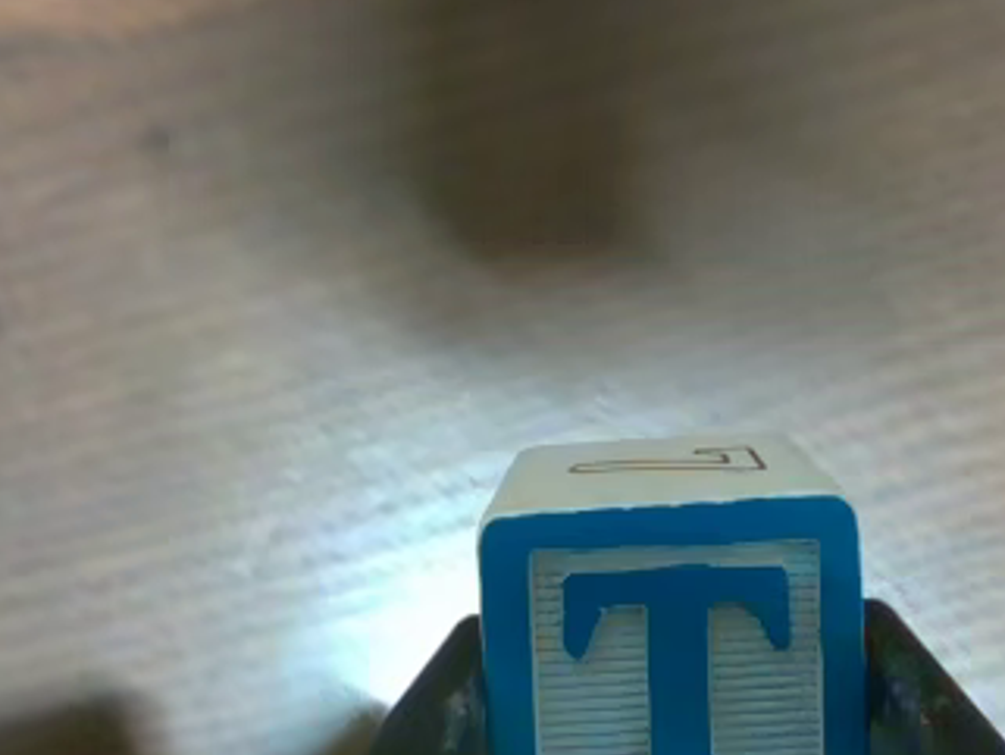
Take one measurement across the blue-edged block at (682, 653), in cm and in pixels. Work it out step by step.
Physical size ≈ 3.0 cm
Endpoints: (488, 663), (863, 645)
Size in pixels = √((863 - 488)² + (663 - 645)²) = 375 px
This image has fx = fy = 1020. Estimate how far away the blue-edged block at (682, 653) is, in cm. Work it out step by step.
Depth = focal length × physical size / size in pixels = 1020 × 3.0 / 375 = 8.2 cm
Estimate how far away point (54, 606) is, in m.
0.163
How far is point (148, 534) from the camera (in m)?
0.163
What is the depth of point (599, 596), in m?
0.079
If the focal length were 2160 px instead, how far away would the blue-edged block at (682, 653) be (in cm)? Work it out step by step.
Depth = focal length × physical size / size in pixels = 2160 × 3.0 / 375 = 17.3 cm
